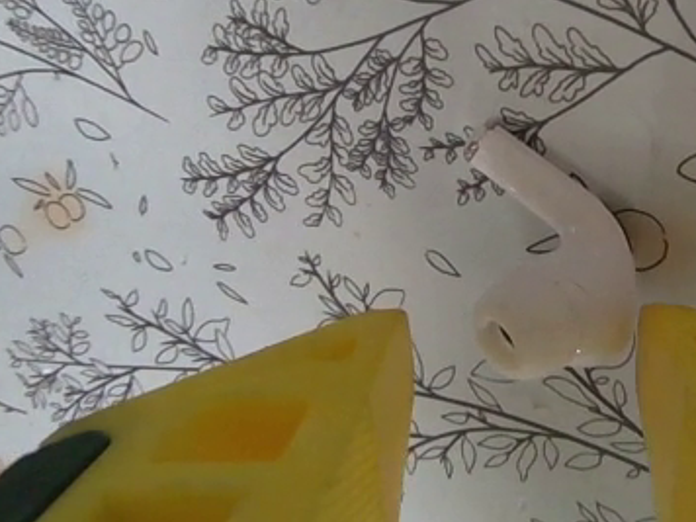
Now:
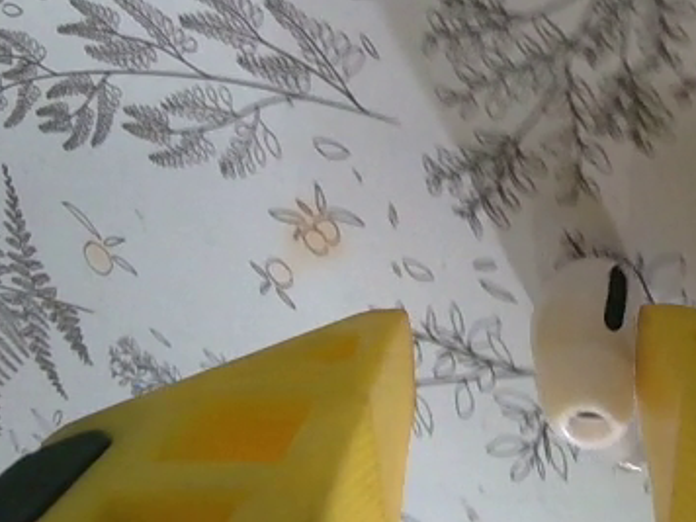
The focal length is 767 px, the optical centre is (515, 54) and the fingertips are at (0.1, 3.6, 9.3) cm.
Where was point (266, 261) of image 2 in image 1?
out of view
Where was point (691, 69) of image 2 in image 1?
[439, 130]
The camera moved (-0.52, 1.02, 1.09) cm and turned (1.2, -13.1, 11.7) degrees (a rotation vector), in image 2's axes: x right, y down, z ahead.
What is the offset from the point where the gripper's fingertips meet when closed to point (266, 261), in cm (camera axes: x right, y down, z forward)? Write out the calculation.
Same point in image 1: out of view, so can't triangulate
Estimated depth ≈ 13.7 cm
Right of the camera = (x - centre x) * depth / focal length = (266 - 515) * 13.7 / 767 = -4.4 cm
Down from the camera = (y - centre y) * depth / focal length = (261 - 54) * 13.7 / 767 = 3.7 cm
From the fingertips = (right, down, depth) - fingertips = (-4.4, 3.7, 13.7) - (0.1, 3.6, 9.3) = (-4.5, 0.1, 4.4) cm
Would the fingertips close on that exact spot? no
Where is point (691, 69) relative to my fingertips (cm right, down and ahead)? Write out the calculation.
Same point in image 1: (439, 130)
Lens distortion: small
With the camera's turn undone = (439, 130) rotated by (-1.2, 13.1, -11.7) degrees = (633, 143)
Parallax in y = 143 - 69 = 74 px
Pixels from centre = 143 - 54 = 89 px
Depth = (focal length * move down - pixels from centre * move ahead) / parallax = (767 * 1.02 - 89 * 1.09) / 74 = (782.34 - 97.01) / 74 = 685.33 / 74 = 9.3 cm
Right of the camera = (x - centre x) * depth / focal length = (691 - 515) * 9.3 / 767 = 2.1 cm
Down from the camera = (y - centre y) * depth / focal length = (69 - 54) * 9.3 / 767 = 0.2 cm
From the fingertips = (right, down, depth) - fingertips = (2.1, 0.2, 9.3) - (0.1, 3.6, 9.3) = (2.0, -3.4, 0.0) cm
Would the fingertips close on that exact spot? no
